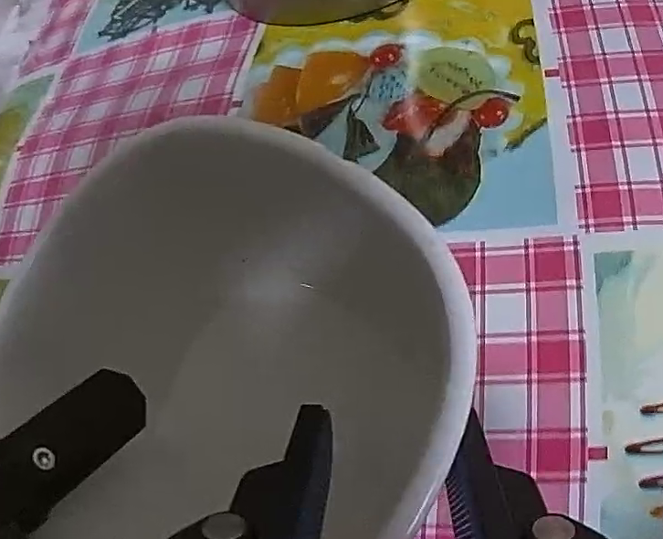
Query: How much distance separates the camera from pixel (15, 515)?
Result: Estimated at 91mm.
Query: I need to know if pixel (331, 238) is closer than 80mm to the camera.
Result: no
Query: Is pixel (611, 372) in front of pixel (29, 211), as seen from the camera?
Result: yes
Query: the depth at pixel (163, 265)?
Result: Around 146mm.
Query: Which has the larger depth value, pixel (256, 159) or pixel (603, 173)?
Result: It's pixel (603, 173).
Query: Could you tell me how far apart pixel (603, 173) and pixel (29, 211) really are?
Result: Around 236mm, point to point.
